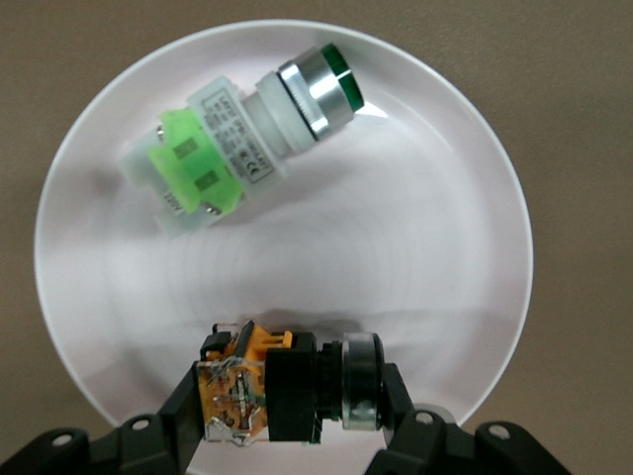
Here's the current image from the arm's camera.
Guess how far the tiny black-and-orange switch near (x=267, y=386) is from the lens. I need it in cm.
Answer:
13.1 cm
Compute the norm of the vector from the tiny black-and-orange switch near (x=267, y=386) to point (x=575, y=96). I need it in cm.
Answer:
15.7 cm
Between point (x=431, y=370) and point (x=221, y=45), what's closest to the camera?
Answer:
point (x=221, y=45)
